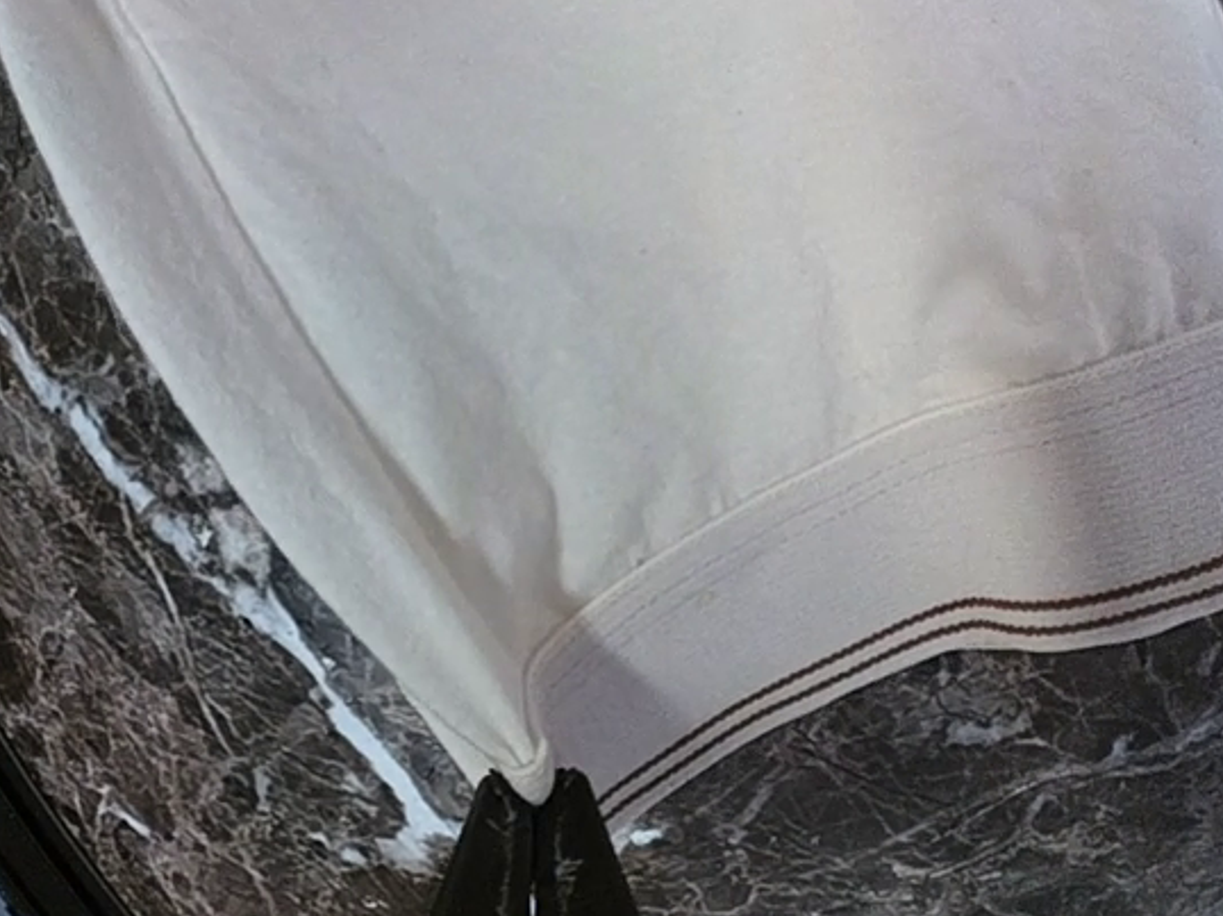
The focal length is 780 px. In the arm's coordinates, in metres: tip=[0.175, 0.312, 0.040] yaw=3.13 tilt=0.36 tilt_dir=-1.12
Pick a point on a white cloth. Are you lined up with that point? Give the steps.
White cloth: pixel (708, 314)
Where the gripper would land: (547, 776)
Error right in the picture ≈ 0.021 m
Error up in the picture ≈ 0.067 m
Picture right, in the arm's axes = (cos(yaw), sin(yaw)) = (cos(3.13), sin(3.13)) = (-1.000, 0.012)
Picture up, in the arm's axes = (-sin(yaw), cos(yaw)) = (-0.012, -1.000)
Move = error right · picture right + error up · picture up = 0.021 · (-1.000, 0.012) + 0.067 · (-0.012, -1.000) = (-0.022, -0.067) m
New position = tip + move = (0.175, 0.312) + (-0.022, -0.067) = (0.153, 0.245) m
Length of the move = √((-0.022)² + (-0.067)²) = 0.071 m
Lined up (within 0.02 m)? 0.071 ≥ 0.02, so no
